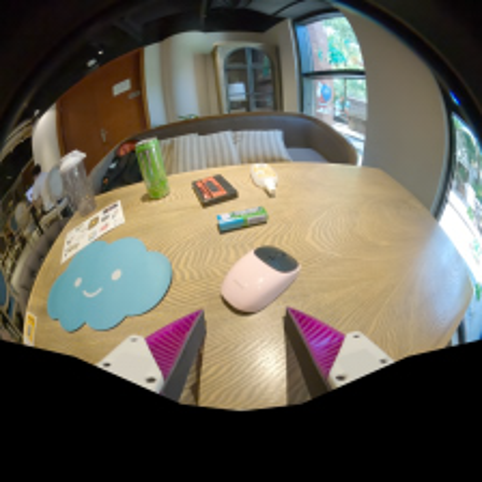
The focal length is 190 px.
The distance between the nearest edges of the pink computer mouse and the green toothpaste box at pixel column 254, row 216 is 8 centimeters.
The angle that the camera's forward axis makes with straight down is 48°.
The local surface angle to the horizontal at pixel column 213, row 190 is 1°.
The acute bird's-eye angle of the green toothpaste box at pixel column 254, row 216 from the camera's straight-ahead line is 78°.
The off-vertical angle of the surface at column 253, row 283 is 70°.
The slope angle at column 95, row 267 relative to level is 1°.
